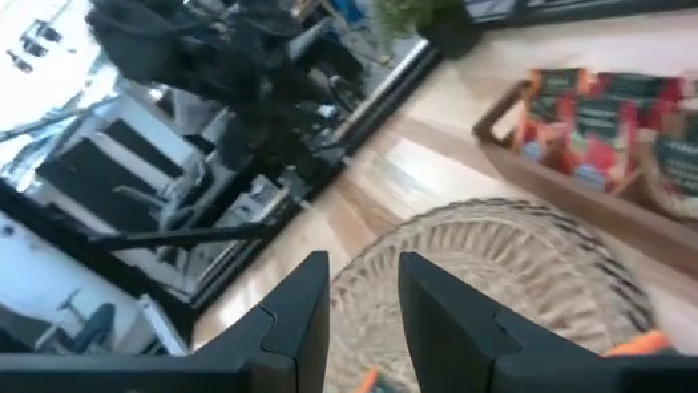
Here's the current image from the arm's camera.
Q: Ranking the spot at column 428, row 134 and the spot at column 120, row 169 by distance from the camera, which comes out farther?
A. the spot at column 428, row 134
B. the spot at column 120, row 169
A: B. the spot at column 120, row 169
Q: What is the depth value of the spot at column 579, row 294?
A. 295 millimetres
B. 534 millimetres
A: A. 295 millimetres
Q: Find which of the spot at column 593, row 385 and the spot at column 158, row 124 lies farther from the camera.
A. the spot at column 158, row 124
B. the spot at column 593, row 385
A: A. the spot at column 158, row 124
